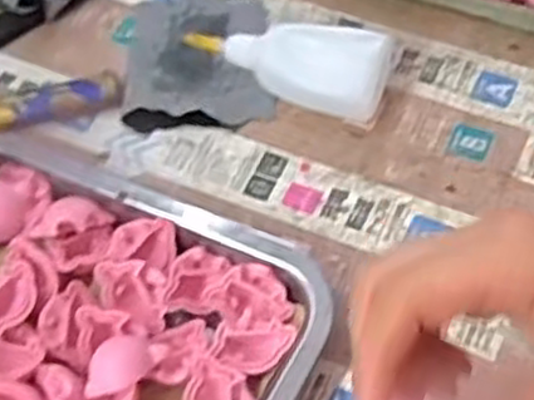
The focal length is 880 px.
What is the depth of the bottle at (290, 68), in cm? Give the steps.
Endpoints: (186, 35), (384, 92)
Physical span ≈ 10.4 cm
Span in pixels = √((384 − 186)² + (92 − 35)²) = 206 px
Depth = focal length × physical span / span in pixels = 880 × 10.4 / 206 = 44.4 cm
